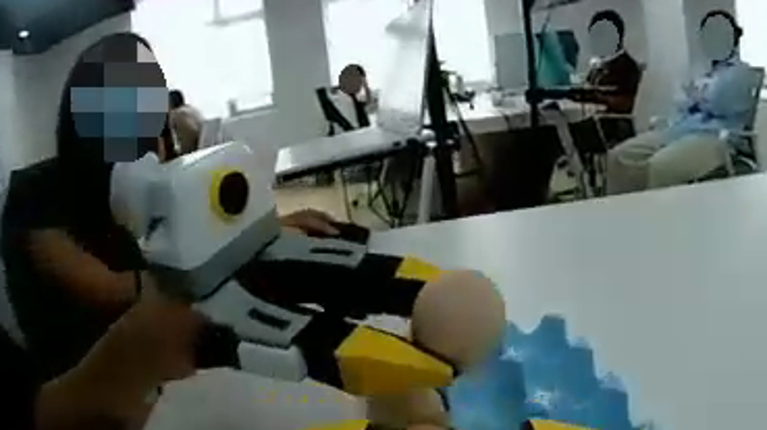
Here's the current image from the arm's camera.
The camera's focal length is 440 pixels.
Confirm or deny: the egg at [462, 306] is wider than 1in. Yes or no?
Yes.
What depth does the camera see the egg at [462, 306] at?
Roughly 7.3in.
